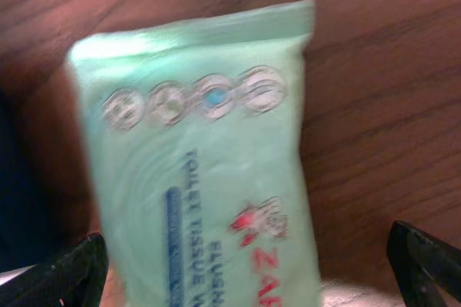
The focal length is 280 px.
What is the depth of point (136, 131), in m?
0.108
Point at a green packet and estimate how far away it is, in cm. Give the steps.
Position in the image: (188, 86)
Edge pixels: (89, 158), (298, 154)
Size in the image = √((298 - 89)² + (158 - 154)²) = 209 px
Actual size ≈ 8.4 cm
Depth = focal length × actual size / size in the image = 280 × 8.4 / 209 = 11.3 cm
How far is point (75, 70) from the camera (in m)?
0.118
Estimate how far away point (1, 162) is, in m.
0.105
